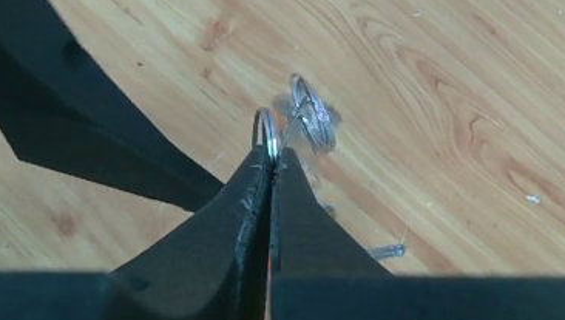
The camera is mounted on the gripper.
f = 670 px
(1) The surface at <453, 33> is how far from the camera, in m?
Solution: The camera is 0.517 m from the surface at <453, 33>.
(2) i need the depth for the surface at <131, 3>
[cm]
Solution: Around 48.5 cm.
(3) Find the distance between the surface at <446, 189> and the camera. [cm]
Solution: About 48.6 cm.
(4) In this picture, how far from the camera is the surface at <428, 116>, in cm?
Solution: The depth is 49.8 cm.
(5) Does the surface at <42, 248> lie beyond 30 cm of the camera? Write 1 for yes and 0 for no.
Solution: 1
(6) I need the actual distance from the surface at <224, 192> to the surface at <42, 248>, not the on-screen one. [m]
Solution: Somewhere around 0.358 m.
